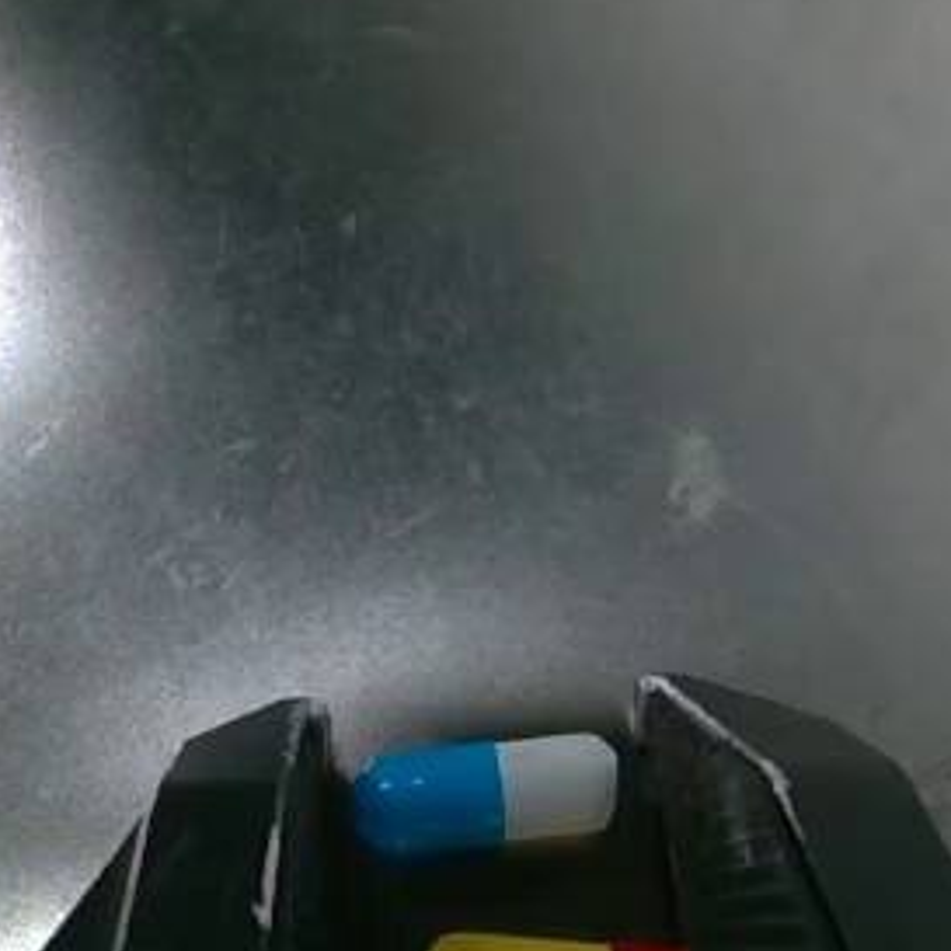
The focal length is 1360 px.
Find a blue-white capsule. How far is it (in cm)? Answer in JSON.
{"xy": [461, 799], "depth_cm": 10.2}
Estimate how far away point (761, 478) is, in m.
0.110
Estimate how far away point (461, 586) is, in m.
0.108
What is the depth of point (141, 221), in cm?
11.8
